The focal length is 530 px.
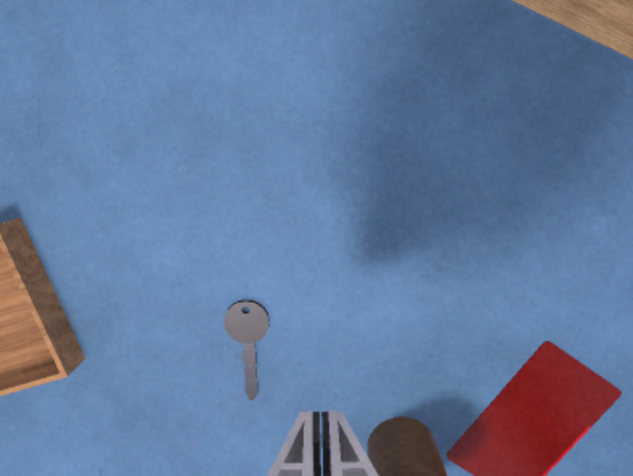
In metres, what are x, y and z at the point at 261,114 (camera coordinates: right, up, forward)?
(-0.026, 0.057, 0.250)

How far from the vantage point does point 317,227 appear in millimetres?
261

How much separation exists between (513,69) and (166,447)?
0.264 m

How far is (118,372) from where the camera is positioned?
0.278m

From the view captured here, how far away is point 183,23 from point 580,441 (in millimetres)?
296

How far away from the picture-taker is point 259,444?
28.8 centimetres

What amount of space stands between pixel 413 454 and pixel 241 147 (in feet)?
0.557

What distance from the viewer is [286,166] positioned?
0.255m

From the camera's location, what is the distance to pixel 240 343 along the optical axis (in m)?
0.275

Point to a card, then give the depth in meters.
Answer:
[534,422], 0.284 meters

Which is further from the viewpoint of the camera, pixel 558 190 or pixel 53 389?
pixel 53 389

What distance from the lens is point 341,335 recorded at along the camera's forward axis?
27.4 centimetres

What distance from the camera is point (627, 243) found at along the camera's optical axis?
0.864 ft

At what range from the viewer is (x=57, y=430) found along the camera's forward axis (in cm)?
28.6

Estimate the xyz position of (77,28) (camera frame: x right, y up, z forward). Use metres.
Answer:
(-0.108, 0.095, 0.242)

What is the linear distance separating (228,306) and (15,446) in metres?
0.149

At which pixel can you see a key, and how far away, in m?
(248,335), 0.270 m
